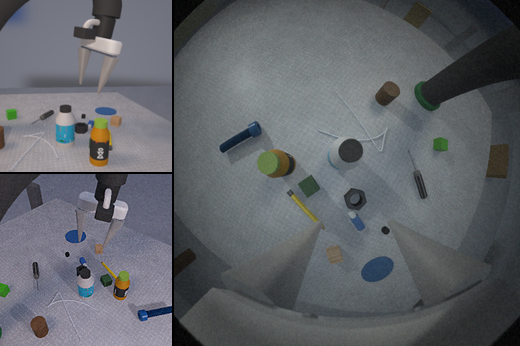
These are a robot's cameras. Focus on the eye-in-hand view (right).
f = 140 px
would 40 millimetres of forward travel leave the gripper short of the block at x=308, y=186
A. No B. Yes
B. Yes
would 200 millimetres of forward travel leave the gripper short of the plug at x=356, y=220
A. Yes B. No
B. No
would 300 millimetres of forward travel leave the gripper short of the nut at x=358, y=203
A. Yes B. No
B. No
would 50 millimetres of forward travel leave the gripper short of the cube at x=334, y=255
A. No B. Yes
B. Yes
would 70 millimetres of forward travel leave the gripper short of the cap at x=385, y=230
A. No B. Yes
B. Yes
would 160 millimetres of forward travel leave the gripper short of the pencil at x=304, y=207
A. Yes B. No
B. No
